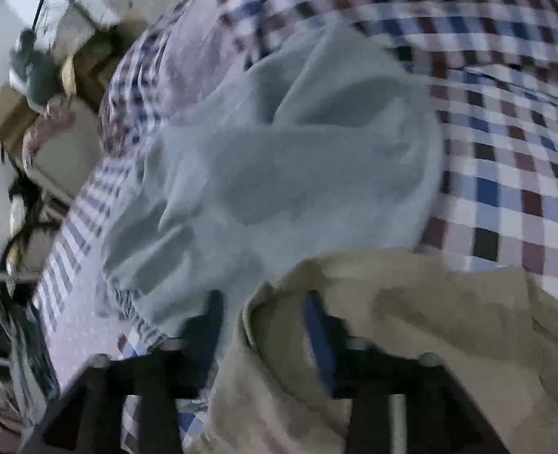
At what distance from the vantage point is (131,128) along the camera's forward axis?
0.50 m

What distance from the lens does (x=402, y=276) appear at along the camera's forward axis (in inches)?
4.88

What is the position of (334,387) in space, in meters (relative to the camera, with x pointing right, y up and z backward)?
(0.017, -0.047, -0.062)

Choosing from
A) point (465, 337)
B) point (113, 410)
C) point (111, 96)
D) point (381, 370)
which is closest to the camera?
point (113, 410)

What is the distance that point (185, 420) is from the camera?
5.48 inches

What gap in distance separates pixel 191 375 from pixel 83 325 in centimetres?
37.7

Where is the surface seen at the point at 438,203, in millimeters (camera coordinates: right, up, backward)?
(112, 17, -149)

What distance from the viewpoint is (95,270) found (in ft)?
1.11

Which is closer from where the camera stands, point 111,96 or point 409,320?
point 409,320

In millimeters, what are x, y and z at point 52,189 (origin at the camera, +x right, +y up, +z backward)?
(-1024, 178, -776)

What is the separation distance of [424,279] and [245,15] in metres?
0.36

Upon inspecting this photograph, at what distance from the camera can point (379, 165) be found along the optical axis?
0.516ft

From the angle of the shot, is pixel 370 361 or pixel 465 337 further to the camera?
pixel 465 337

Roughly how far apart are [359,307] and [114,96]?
0.66 m

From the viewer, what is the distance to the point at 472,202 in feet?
0.46

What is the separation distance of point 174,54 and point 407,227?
444mm

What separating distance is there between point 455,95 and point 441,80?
0.03m

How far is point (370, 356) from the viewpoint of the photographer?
72 mm

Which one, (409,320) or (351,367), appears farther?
(409,320)

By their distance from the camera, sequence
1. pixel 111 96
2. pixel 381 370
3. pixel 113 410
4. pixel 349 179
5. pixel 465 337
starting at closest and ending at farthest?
1. pixel 113 410
2. pixel 381 370
3. pixel 465 337
4. pixel 349 179
5. pixel 111 96

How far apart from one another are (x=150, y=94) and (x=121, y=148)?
7.75 inches

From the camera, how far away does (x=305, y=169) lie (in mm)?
166

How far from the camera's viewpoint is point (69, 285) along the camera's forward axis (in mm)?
357
